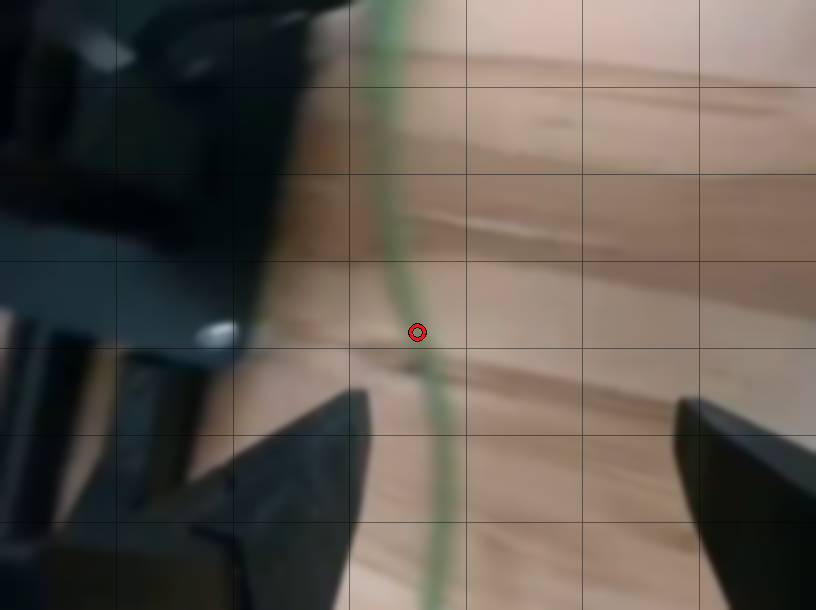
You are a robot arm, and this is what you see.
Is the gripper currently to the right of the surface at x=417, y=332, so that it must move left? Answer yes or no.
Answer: Yes
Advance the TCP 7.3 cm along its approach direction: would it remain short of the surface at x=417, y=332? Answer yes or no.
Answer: Yes
